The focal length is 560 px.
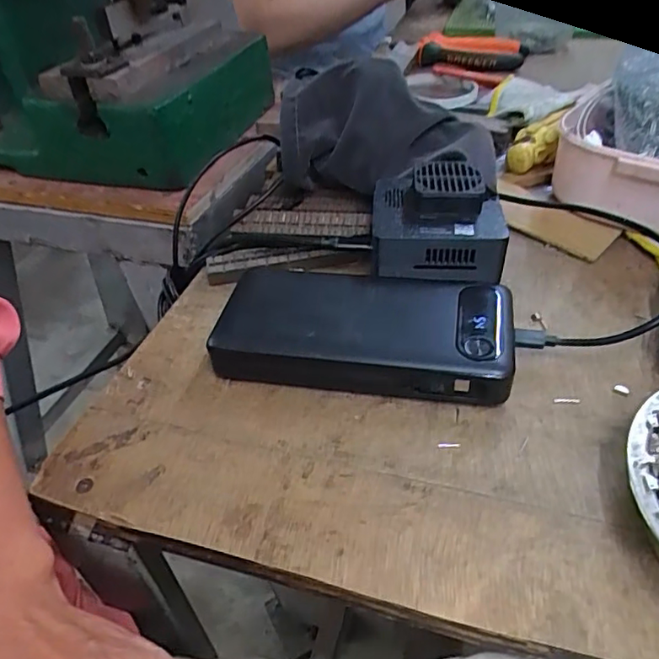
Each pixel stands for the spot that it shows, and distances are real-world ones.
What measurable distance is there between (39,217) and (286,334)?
1.365ft

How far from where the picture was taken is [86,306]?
5.214ft

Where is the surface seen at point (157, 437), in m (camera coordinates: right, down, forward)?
(-0.086, 0.054, 0.277)

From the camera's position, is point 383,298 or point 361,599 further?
point 383,298

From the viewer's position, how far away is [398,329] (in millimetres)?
282

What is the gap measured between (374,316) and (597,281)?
0.15 m

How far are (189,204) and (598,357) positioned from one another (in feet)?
1.23

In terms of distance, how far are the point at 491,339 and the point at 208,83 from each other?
0.39 m

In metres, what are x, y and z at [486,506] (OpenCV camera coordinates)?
(0.067, 0.075, 0.236)

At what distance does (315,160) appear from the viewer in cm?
39.1

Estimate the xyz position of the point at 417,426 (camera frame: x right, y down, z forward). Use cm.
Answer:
(4.2, 4.7, 26.9)

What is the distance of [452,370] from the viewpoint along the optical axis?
263 millimetres

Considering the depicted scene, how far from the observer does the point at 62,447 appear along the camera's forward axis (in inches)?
10.82

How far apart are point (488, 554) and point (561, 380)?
106mm

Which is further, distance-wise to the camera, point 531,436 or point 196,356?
point 196,356

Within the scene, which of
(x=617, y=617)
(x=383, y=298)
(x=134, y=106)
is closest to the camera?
(x=617, y=617)

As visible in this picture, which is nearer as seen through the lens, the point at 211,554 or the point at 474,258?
the point at 211,554

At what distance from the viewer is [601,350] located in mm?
299

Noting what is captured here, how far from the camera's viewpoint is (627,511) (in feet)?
0.75

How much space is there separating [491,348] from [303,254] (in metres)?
0.15

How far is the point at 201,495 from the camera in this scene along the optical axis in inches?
9.83

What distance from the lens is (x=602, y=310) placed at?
1.052 feet

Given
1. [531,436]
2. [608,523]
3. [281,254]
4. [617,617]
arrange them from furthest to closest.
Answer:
[281,254] → [531,436] → [608,523] → [617,617]
